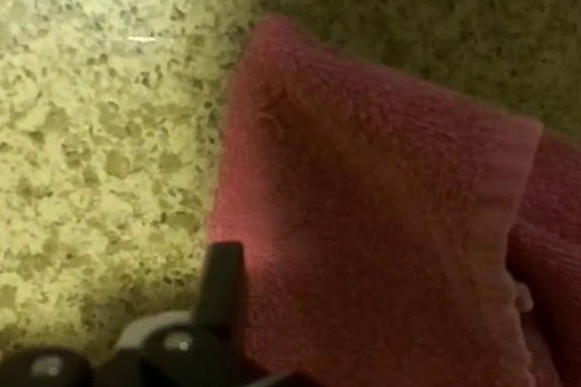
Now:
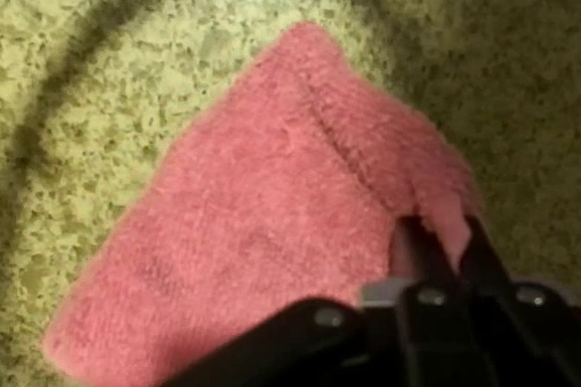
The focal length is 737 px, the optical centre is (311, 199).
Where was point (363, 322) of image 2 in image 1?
on the gripper
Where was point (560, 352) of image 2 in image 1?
on the gripper
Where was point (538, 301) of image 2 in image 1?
on the gripper
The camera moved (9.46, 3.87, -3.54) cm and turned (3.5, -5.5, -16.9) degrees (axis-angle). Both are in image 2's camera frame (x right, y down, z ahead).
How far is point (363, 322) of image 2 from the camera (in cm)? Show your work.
Match in image 1: it moves with the camera, so can't triangulate
Estimated depth ≈ 12.7 cm
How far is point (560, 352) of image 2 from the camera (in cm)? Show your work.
Match in image 1: it moves with the camera, so can't triangulate
Estimated depth ≈ 10.7 cm
